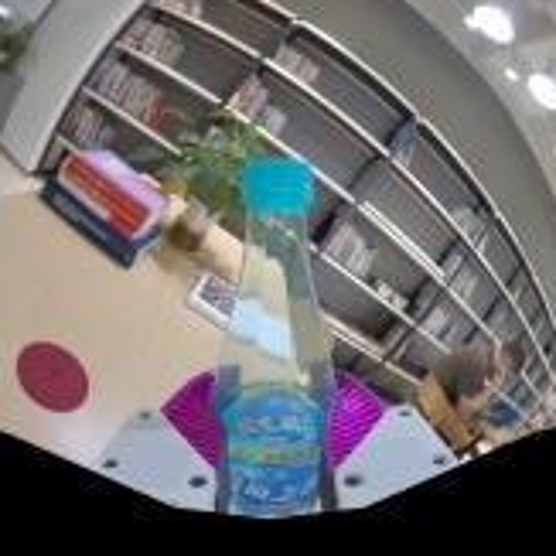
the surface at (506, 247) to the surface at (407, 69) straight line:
2.08 meters
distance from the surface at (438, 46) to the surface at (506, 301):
2.75 meters
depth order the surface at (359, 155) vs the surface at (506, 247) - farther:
The surface at (506, 247)
